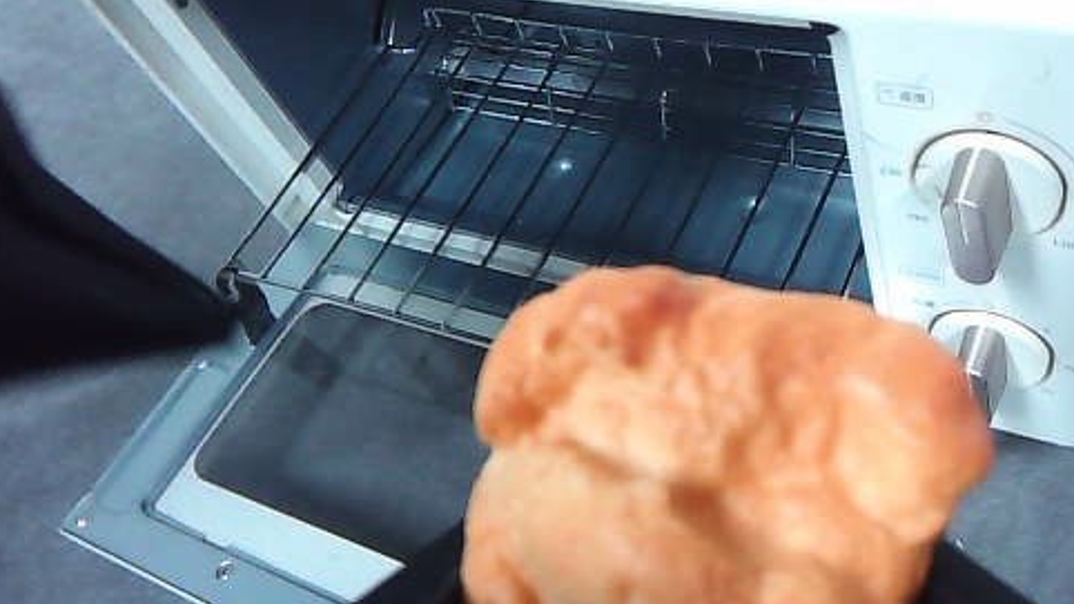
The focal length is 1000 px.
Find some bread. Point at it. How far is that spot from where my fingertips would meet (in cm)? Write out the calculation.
Where the fingertips would meet: pixel (692, 541), depth ≈ 12.3 cm
Bread: pixel (711, 538), depth ≈ 9.2 cm
Forward = object depth − fingertip depth = 9.2 − 12.3 = -3.1 cm
Right of the fingertips ≈ 0.2 cm
Down from the fingertips ≈ -0.8 cm
Total distance = √(forward² + right² + down²) = √((-3.1)² + 0.2² + (-0.8)²) = 3.2 cm
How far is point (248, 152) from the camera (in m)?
0.430
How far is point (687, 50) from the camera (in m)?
0.422
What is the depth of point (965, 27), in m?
0.210
